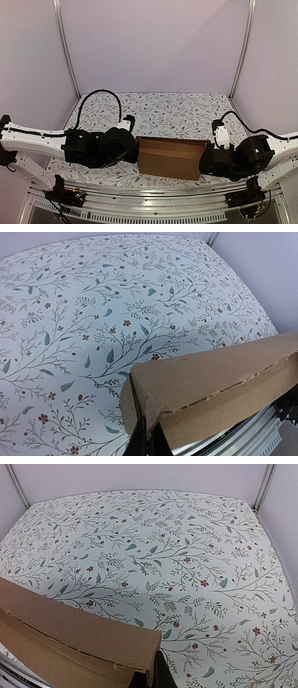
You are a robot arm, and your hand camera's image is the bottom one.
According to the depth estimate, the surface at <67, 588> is 35.2 cm from the camera.
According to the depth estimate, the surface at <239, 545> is 41.1 cm from the camera.
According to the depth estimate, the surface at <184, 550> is 40.2 cm from the camera.
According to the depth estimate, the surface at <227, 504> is 54.0 cm from the camera.
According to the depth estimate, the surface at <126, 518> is 49.3 cm from the camera.
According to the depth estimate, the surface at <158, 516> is 49.0 cm from the camera.
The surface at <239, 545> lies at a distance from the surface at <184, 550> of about 17.7 cm.
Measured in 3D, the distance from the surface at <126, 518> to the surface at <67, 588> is 28.6 cm.
